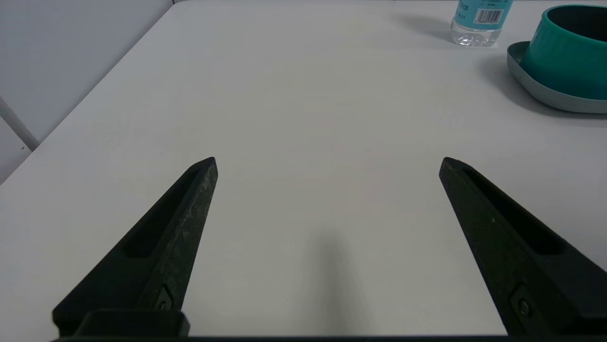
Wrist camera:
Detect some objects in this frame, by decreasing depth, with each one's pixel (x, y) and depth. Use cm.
- clear plastic bottle: [475, 23]; 39.0 cm
- gray tray: [516, 52]; 35.0 cm
- teal bowl: [566, 53]; 28.7 cm

